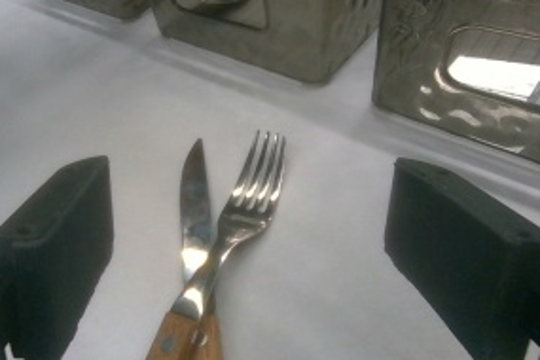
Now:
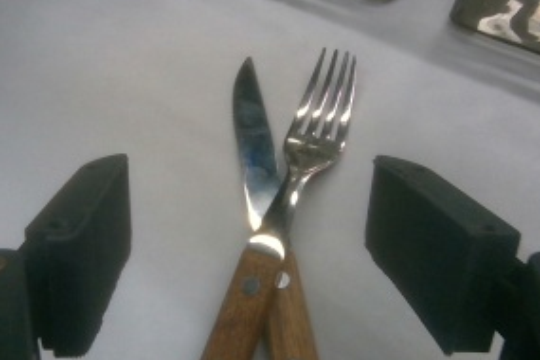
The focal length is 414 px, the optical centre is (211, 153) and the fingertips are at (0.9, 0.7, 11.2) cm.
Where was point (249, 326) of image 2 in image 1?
out of view
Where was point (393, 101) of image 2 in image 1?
[318, 175]
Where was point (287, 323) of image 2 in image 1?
out of view
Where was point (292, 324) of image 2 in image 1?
out of view
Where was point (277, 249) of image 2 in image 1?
[196, 309]
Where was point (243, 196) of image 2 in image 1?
[181, 262]
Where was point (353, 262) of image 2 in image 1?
[271, 322]
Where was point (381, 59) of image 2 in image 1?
[312, 138]
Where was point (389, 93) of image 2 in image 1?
[316, 168]
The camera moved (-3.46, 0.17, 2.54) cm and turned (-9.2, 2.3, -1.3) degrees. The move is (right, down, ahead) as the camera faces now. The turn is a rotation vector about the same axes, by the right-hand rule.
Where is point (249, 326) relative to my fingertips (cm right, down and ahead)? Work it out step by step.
Match in image 1: out of view, so can't triangulate
Depth ~ 12.2 cm
Right of the camera = (x - centre x) * depth / focal length = (249 - 211) * 12.2 / 414 = 1.1 cm
Down from the camera = (y - centre y) * depth / focal length = (326 - 153) * 12.2 / 414 = 5.1 cm
Offset = (right, down, depth) - fingertips = (1.1, 5.1, 12.2) - (0.9, 0.7, 11.2) = (0.2, 4.4, 1.0) cm
Between the fingers? no
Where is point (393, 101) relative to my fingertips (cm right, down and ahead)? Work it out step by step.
Match in image 1: (318, 175)
Lens distortion: small
Without the rotation = (318, 175) rotated by (9.2, -2.3, 1.3) degrees = (301, 111)
Parallax in x = 301 - 393 = -92 px
Pixels from centre = 301 - 211 = 90 px
Depth = (focal length * move right - pixels from centre * move ahead) / parallax = (414 * (-3.46) - 90 * 2.54) / (-92) = (-1432.44 - 228.6) / (-92) = -1661.04 / (-92) = 18.1 cm
Right of the camera = (x - centre x) * depth / focal length = (393 - 211) * 18.1 / 414 = 8.0 cm
Down from the camera = (y - centre y) * depth / focal length = (101 - 153) * 18.1 / 414 = -2.3 cm
Offset = (right, down, depth) - fingertips = (8.0, -2.3, 18.1) - (0.9, 0.7, 11.2) = (7.1, -3.0, 6.9) cm
Between the fingers? no
